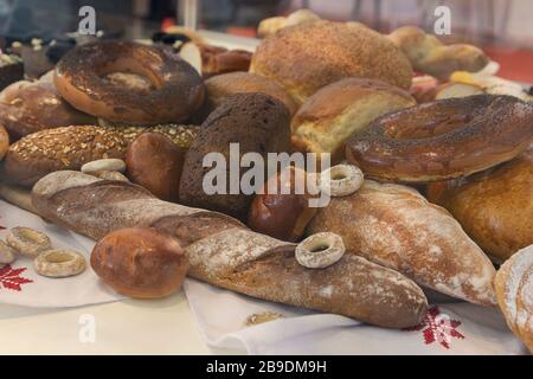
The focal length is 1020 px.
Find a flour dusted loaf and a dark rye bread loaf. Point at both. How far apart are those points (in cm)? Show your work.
Flour dusted loaf: at (235, 252), depth ≈ 100.3 cm
Dark rye bread loaf: at (243, 130), depth ≈ 113.4 cm
Difference across the image ≈ 12.7 cm
Depth difference = 113.4 - 100.3 = 13.1 cm
Straight-line distance = √(difference across the image² + depth difference²) = √(12.7² + 13.1²) = 18.2 cm
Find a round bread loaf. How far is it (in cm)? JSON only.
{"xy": [328, 57], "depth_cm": 137.0}
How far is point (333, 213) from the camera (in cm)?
106.7
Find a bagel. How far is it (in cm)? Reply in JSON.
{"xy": [126, 100], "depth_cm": 123.9}
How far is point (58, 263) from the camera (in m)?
1.027
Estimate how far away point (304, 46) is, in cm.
139.4
